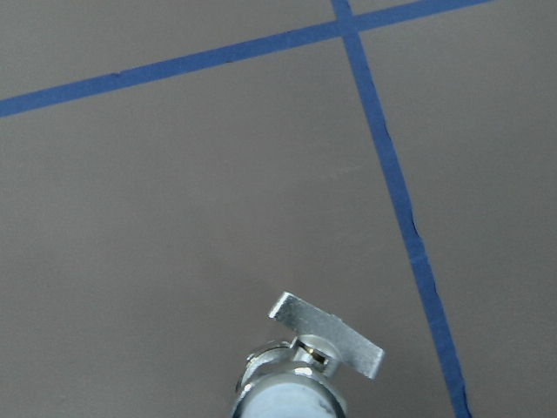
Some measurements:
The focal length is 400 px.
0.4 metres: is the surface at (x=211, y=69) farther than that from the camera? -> No.
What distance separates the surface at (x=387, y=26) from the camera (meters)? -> About 0.241 metres.
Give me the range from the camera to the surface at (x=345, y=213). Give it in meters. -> About 0.227 metres.
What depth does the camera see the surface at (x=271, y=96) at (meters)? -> About 0.233 metres.
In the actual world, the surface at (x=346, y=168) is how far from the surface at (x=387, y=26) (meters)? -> About 0.091 metres.
